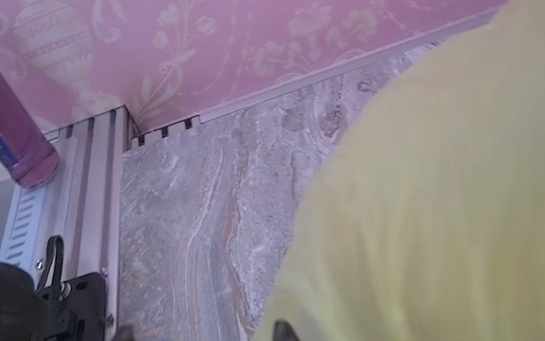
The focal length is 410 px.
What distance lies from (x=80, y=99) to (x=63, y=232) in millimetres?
163

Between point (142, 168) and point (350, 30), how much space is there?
0.953 feet

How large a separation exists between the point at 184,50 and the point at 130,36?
6.5 cm

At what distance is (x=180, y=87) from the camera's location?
494mm

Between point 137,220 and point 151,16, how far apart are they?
0.679 feet

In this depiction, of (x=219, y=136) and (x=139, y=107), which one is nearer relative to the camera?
(x=219, y=136)

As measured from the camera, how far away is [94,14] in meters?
0.400

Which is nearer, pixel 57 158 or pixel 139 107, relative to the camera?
pixel 57 158

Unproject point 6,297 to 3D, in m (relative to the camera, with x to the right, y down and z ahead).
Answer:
(-0.131, 0.059, 0.191)

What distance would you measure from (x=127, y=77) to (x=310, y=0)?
231 millimetres

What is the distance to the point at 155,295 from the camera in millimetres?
331

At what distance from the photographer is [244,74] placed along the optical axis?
505 mm

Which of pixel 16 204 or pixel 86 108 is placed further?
pixel 86 108

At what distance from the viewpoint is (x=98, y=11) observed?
1.308 ft

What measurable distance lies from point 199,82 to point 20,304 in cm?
34.4

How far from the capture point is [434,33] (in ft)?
1.620

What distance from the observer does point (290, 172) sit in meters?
0.381

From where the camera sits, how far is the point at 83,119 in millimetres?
488

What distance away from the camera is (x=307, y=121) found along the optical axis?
1.359 feet

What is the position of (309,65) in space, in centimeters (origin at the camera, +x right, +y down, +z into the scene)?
(4.4, -12.6, 52.3)

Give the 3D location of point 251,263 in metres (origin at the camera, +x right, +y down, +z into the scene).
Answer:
(-0.019, 0.066, 0.335)
